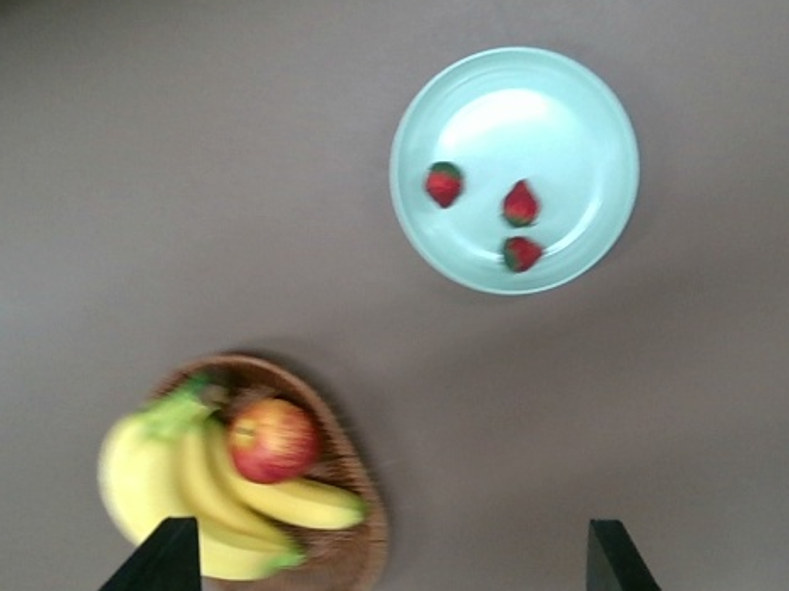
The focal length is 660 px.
Not the length, the width: how wide is the plate at (513, 114), in meters?
=> 0.199
I'd like the distance from the camera to the brown wicker basket at (348, 557). I need it in meters.
=> 0.635
